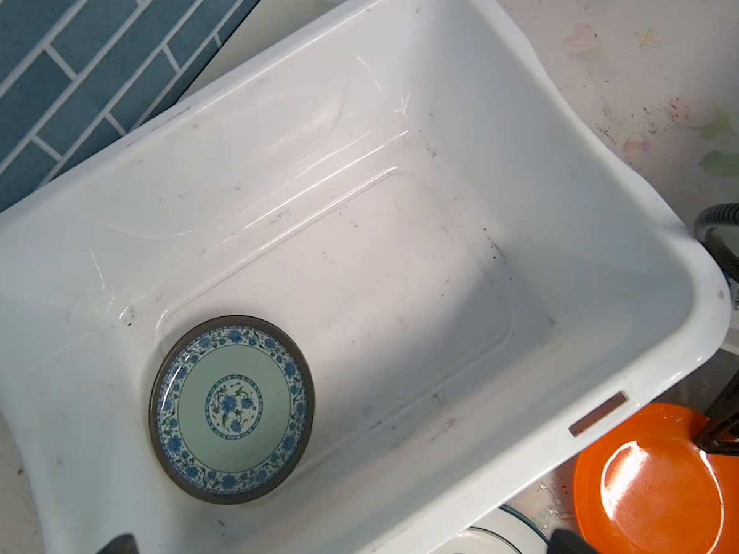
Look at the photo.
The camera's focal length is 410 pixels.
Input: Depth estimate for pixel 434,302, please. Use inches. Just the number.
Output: 15.9
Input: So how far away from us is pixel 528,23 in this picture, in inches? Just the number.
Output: 19.3
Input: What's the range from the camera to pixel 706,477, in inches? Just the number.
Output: 14.2
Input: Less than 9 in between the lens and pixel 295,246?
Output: nope
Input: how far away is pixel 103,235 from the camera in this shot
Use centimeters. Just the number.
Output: 32.4
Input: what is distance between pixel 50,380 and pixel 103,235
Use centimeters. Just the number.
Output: 11.1
